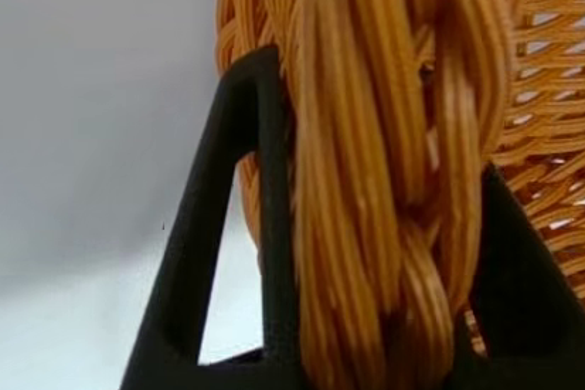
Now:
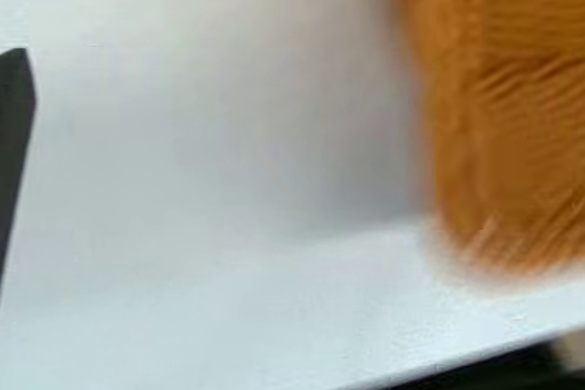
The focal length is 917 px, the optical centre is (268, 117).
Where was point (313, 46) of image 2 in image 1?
[150, 7]
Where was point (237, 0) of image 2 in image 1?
out of view
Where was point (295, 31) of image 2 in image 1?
out of view
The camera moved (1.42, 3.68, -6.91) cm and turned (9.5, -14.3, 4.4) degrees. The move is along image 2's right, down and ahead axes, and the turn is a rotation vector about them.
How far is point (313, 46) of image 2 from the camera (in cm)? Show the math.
In image 1: (150, 7)
Lens distortion: small
Without the rotation = (150, 7) rotated by (-9.5, 14.3, -4.4) degrees = (378, 161)
Parallax in y = 161 - 46 = 115 px
Pixels from centre = 161 - 117 = 44 px
Depth = (focal length · move down - pixels from centre · move ahead) / parallax = (917 · 3.68 - 44 · (-6.91)) / 115 = (3374.56 - (-304.04)) / 115 = 3678.6 / 115 = 32.0 cm
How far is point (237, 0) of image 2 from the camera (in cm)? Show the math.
In image 1: out of view, so can't triangulate
Depth ≈ 30.7 cm
